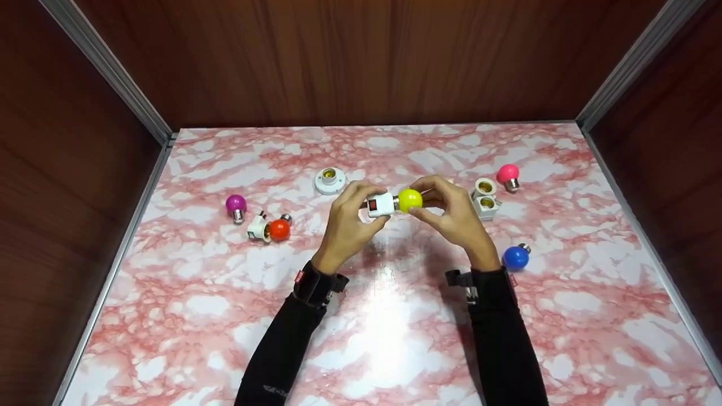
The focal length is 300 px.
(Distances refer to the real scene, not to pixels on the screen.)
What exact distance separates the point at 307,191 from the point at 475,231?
40.2 cm

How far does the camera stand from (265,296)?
590mm

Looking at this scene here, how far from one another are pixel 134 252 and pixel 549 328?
2.794ft

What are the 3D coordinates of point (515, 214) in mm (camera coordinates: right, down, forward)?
(361, 19, 668)

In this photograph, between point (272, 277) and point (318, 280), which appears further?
point (272, 277)

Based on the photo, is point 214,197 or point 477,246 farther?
point 214,197

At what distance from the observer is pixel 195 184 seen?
736 millimetres

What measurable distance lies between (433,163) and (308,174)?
1.040ft

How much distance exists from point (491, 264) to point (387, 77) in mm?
508

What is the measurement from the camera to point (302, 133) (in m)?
0.819

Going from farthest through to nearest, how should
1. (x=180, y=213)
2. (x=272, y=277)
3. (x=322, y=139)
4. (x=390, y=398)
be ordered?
(x=322, y=139), (x=180, y=213), (x=272, y=277), (x=390, y=398)

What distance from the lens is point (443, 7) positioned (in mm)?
604

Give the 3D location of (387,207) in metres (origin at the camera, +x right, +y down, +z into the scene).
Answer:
(0.054, 0.003, 0.505)

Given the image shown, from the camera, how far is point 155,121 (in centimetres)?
80.3

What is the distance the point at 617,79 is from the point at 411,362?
81.3 centimetres

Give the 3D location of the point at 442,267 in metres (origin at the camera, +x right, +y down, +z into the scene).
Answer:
(0.179, 0.126, 0.608)

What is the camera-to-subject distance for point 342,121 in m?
0.837

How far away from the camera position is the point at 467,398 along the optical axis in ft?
1.623

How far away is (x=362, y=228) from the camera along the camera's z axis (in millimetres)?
476

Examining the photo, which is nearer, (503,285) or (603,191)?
(503,285)

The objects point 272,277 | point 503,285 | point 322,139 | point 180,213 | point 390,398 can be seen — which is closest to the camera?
point 503,285

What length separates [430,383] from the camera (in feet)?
1.663

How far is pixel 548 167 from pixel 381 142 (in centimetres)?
42.2
